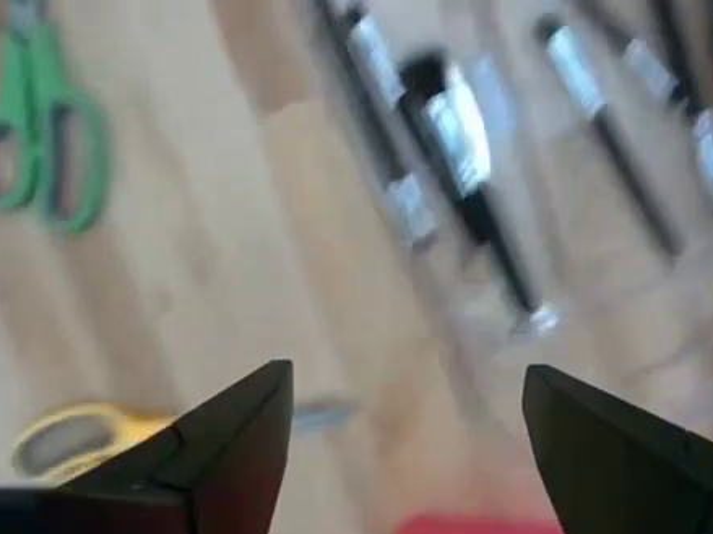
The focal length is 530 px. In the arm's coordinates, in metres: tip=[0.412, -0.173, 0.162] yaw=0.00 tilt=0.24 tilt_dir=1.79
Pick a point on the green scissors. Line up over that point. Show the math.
Green scissors: at (41, 98)
Going straight down, the gripper lands at: (399, 290)
Gap right in the picture ≈ -0.189 m
Gap up in the picture ≈ 0.102 m
Picture right, in the arm's axes = (cos(yaw), sin(yaw)) = (cos(0.00), sin(0.00)) = (1.000, 0.000)
Picture up, in the arm's axes = (-sin(yaw), cos(yaw)) = (0.000, 1.000)
Move = gap right × picture right + gap up × picture up = -0.189 × (1.000, 0.000) + 0.102 × (0.000, 1.000) = (-0.189, 0.102) m
New position = tip + move = (0.412, -0.173) + (-0.189, 0.102) = (0.223, -0.071) m
Length of the move = √((-0.189)² + 0.102²) = 0.215 m
Lined up already (within 0.02 m)? 0.215 ≥ 0.02, so no
